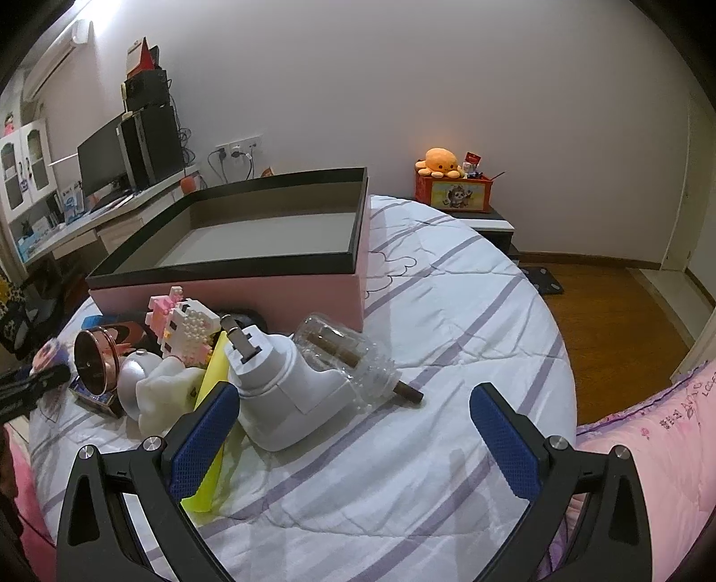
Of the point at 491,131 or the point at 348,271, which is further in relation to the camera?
the point at 491,131

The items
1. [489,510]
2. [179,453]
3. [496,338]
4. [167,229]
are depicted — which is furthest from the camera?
[167,229]

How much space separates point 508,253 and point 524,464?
119.6 centimetres

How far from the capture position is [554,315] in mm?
1105

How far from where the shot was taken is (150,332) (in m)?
0.161

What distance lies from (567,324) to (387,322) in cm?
134.5

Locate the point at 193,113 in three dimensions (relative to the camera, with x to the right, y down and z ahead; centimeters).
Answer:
(-78.8, -95.9, 94.9)

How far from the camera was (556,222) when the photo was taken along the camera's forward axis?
1.304 metres

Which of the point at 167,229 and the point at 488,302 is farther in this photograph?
the point at 167,229

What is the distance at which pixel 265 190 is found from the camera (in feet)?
1.130

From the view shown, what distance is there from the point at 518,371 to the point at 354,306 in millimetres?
110

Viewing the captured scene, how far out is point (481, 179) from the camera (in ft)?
3.519

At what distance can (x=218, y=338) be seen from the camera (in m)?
0.149

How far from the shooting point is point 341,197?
0.339 meters

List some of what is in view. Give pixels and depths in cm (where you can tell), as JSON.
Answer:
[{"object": "brown stick", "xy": [407, 391], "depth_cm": 13.7}, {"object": "white plug adapter", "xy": [286, 390], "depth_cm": 11.1}, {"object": "clear glass jar", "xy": [353, 358]}]

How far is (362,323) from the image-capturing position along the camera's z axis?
18.0 cm

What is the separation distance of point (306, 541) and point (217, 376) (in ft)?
0.304

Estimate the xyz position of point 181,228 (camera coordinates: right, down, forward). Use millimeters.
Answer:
(-253, -116, 341)
